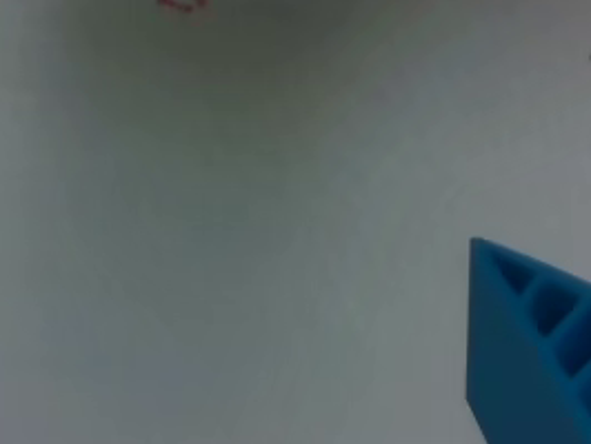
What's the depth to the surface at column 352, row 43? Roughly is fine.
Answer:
34 centimetres.
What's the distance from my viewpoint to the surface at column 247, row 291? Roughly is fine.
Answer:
37 centimetres.
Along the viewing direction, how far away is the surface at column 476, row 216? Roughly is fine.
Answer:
37 centimetres.
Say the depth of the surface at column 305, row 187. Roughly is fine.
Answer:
36 centimetres.
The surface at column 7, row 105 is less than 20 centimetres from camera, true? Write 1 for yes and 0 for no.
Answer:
0
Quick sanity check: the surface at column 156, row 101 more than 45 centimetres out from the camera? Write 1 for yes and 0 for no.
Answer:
0
